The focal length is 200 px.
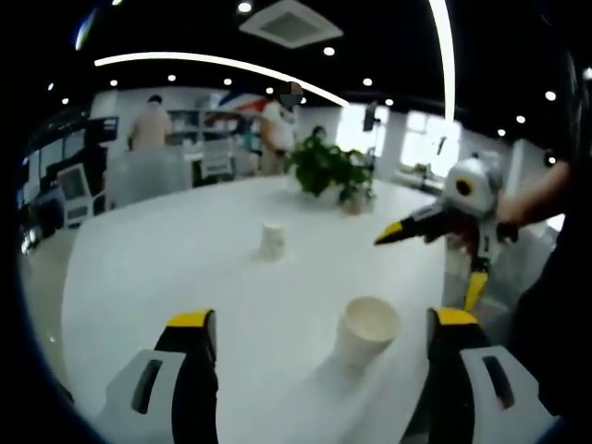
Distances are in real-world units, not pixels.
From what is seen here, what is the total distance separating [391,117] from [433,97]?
1.414m

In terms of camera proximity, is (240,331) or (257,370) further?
(240,331)

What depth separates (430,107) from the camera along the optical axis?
3738 millimetres

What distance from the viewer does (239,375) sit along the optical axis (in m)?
0.201

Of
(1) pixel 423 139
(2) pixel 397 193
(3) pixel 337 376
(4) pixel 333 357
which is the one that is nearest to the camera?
(3) pixel 337 376

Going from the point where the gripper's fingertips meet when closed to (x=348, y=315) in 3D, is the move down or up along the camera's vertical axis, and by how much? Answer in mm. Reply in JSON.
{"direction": "down", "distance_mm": 54}

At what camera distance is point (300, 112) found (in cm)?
566.9

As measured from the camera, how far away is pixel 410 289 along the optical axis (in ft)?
1.385

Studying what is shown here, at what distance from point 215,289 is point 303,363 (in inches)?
8.88

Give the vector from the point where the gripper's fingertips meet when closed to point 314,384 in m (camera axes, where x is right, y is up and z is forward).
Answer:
(0.000, -0.165, 0.083)

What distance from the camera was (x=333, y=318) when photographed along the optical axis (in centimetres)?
33.0

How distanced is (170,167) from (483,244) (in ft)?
4.043

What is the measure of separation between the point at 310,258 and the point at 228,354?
0.317m

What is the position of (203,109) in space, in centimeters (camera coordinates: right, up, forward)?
(-284.0, 298.0, 372.6)

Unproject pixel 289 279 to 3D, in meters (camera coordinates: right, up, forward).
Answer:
(-0.056, -0.113, 0.414)

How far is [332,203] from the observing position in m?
0.904

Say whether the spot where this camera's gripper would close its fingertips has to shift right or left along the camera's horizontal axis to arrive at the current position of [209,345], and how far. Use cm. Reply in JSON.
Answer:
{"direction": "left", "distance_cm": 5.1}

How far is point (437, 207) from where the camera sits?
0.822 ft

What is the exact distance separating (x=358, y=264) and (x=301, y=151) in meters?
0.558

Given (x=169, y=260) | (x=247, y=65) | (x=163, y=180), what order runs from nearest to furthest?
1. (x=169, y=260)
2. (x=163, y=180)
3. (x=247, y=65)

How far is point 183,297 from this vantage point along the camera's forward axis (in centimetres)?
30.2

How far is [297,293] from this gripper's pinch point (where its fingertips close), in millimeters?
269

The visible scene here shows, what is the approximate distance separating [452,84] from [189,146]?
18.467ft

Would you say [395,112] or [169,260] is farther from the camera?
[395,112]

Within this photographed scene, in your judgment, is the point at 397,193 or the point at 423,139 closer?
the point at 397,193

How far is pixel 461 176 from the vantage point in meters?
0.184

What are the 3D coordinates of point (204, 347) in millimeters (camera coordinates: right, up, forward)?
(-51, -55, 67)
